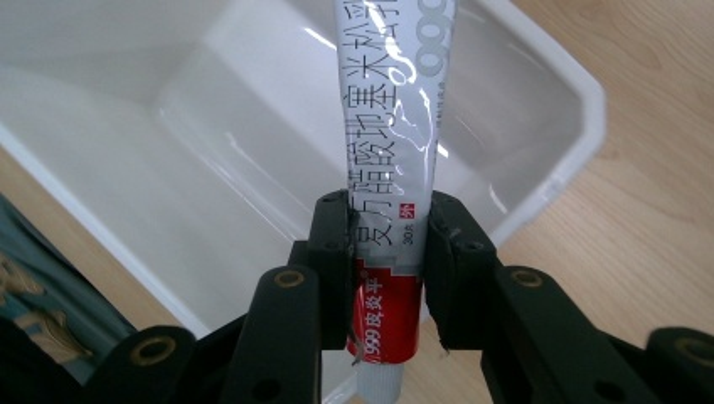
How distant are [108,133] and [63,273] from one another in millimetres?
204

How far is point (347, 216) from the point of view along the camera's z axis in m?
0.090

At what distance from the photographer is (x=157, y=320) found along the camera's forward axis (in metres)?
0.313

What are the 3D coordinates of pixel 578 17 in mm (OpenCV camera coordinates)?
(146, -121, 239)

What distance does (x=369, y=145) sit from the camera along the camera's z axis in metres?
0.085

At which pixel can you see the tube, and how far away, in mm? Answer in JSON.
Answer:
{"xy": [388, 159], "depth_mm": 86}

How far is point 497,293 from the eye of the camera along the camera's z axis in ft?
0.229

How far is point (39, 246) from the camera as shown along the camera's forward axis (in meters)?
0.357

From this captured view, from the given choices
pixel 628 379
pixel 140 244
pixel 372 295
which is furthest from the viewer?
pixel 140 244

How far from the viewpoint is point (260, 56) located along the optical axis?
272 mm

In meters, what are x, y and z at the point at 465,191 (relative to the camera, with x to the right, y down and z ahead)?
(0.075, -0.007, 0.253)

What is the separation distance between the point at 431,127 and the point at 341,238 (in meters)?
0.033

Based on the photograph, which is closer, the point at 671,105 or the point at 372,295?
the point at 372,295

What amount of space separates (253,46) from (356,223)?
0.759ft

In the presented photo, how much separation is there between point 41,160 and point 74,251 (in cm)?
17.0

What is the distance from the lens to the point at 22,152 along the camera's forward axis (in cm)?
18.4

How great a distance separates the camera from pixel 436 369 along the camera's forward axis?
0.271 meters

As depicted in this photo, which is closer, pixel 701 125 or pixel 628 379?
pixel 628 379
